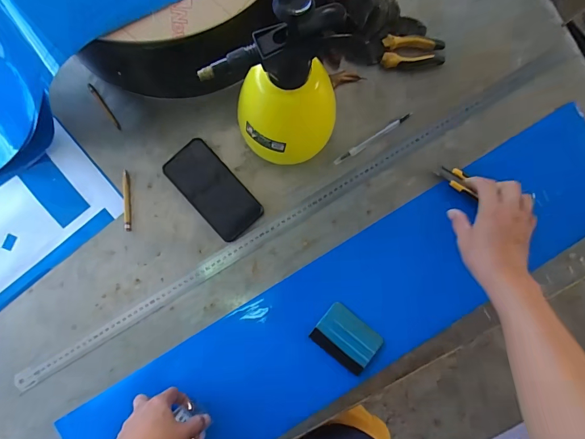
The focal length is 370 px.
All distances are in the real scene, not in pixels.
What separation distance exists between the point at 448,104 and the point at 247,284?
0.444 metres

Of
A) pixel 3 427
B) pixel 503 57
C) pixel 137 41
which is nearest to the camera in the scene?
pixel 137 41

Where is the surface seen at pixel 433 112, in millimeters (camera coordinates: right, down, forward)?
(234, -179, 613)

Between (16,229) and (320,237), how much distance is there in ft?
1.567

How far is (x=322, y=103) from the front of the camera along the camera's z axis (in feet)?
1.541

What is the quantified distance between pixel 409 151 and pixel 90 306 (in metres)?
0.564

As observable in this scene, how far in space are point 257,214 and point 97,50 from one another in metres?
0.323

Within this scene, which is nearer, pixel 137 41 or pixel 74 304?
pixel 137 41

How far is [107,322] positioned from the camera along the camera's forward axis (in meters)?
0.568

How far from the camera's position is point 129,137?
60.0 cm

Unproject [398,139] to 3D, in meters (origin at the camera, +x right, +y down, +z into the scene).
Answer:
(0.175, -0.132, 0.606)

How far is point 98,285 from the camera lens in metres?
0.572

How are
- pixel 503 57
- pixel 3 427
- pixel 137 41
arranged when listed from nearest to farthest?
pixel 137 41
pixel 3 427
pixel 503 57

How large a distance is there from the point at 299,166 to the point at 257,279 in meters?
0.194

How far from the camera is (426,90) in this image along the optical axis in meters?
0.619

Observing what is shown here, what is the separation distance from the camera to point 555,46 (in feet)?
2.042

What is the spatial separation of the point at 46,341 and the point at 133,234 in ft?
0.675

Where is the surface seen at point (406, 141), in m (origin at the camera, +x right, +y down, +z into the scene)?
(0.188, -0.129, 0.605)

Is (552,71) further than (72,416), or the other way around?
(552,71)

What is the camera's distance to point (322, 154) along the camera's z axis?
23.35 inches

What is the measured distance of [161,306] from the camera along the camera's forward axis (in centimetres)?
57.4

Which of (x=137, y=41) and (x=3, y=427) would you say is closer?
(x=137, y=41)

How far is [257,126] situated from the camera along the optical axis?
0.475 m
